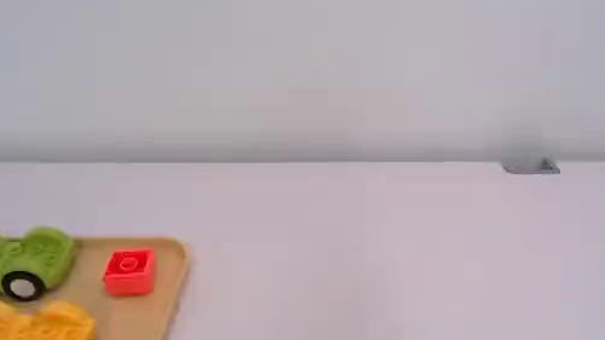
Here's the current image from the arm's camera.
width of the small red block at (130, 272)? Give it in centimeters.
My estimate is 3.9 cm.
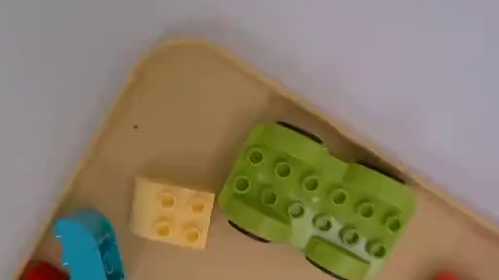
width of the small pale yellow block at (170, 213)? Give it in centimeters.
My estimate is 3.2 cm.
